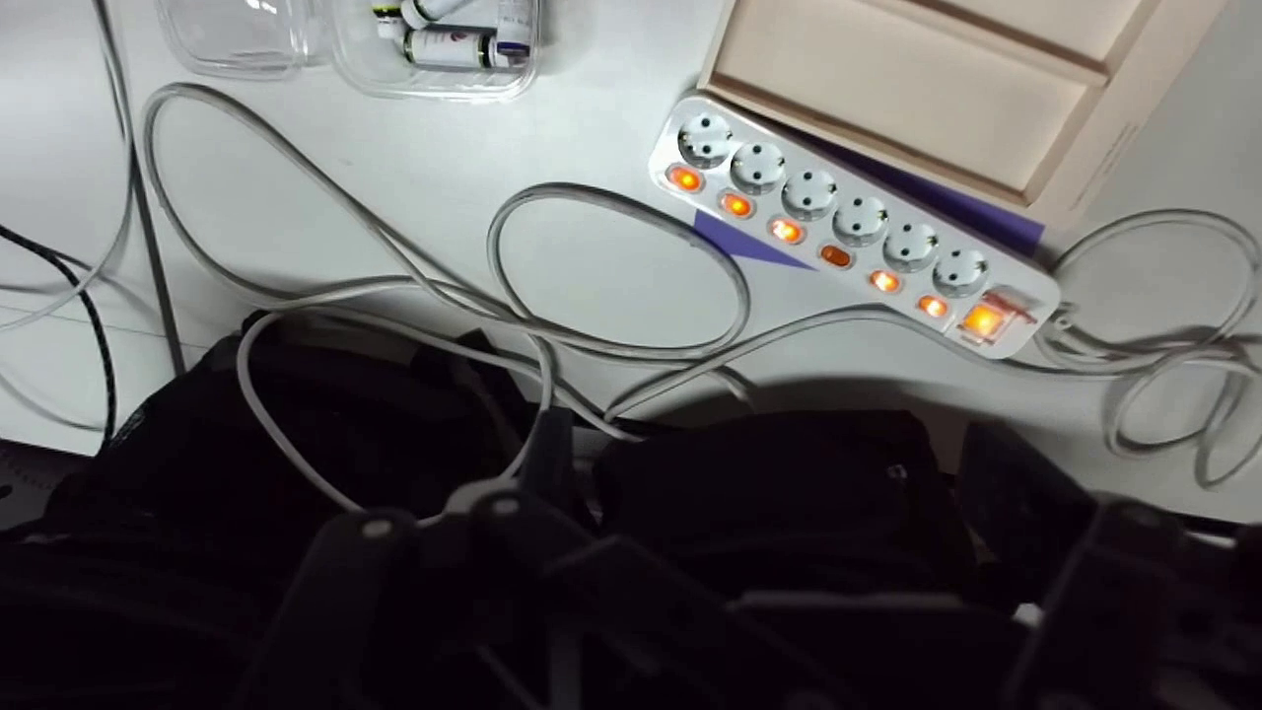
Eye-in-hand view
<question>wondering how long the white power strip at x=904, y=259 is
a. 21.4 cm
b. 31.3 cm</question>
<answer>b. 31.3 cm</answer>
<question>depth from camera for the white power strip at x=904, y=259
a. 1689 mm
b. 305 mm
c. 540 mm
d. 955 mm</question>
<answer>c. 540 mm</answer>
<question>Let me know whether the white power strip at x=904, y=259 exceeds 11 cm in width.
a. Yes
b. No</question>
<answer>b. No</answer>
